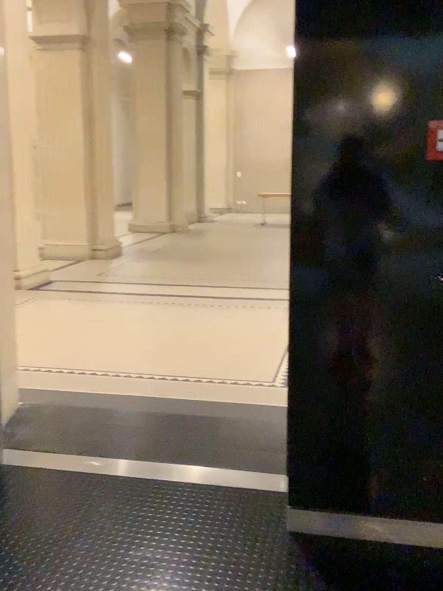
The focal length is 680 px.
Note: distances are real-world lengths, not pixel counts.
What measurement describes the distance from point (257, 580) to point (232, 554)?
0.53ft

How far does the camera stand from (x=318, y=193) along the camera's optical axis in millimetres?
2376

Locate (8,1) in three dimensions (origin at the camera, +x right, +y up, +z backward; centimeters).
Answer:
(-112, 154, -347)

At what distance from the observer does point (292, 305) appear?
8.10 feet

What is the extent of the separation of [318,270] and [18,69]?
2209mm

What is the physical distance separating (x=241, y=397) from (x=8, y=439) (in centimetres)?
137

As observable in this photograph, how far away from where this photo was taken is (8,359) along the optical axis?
12.2ft

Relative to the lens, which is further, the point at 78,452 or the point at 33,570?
the point at 78,452

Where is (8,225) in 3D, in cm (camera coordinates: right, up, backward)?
(-117, 38, -367)

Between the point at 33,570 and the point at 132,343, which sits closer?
the point at 33,570

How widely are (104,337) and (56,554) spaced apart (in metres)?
2.52

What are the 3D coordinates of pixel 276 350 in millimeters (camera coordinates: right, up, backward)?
(389, -384, -4824)

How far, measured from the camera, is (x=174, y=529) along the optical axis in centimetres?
264

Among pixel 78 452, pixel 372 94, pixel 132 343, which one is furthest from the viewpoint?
pixel 132 343

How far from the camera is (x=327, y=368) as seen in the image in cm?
250

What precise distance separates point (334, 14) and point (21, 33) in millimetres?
2053

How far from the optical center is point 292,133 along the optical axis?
2367 millimetres

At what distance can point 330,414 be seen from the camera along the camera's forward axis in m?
2.54

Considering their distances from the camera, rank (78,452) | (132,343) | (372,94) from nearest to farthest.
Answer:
(372,94) < (78,452) < (132,343)

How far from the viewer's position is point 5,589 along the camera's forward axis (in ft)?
7.58

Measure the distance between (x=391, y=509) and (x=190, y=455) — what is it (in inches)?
40.5

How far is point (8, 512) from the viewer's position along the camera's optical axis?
2730 mm
